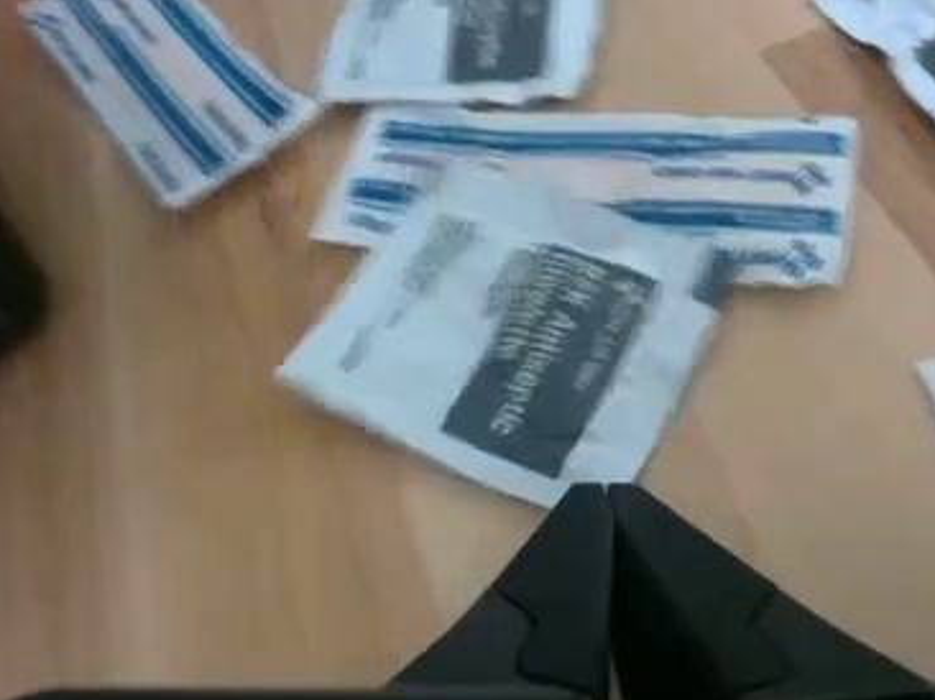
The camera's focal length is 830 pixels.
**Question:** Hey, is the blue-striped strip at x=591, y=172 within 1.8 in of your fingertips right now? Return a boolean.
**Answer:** False

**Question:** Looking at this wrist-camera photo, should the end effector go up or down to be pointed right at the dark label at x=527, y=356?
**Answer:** Up, in the camera frame.

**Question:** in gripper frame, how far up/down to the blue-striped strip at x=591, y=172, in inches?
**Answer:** Move 1.6 in up.

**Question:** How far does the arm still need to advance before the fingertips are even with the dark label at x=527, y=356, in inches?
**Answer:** 1.2 in in the pointing direction.

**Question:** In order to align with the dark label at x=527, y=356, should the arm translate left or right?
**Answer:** left

